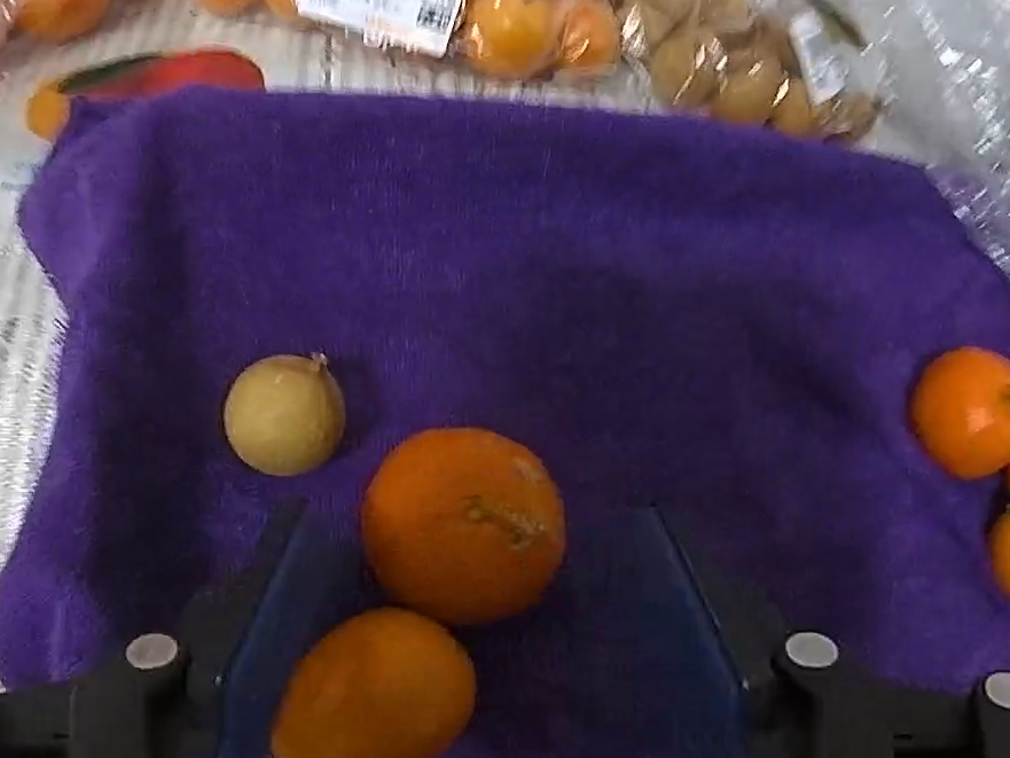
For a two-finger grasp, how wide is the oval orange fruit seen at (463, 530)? 1.6 in.
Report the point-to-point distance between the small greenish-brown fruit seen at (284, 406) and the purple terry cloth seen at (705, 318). 5.0 in.
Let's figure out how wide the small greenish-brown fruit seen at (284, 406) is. 1.0 in.
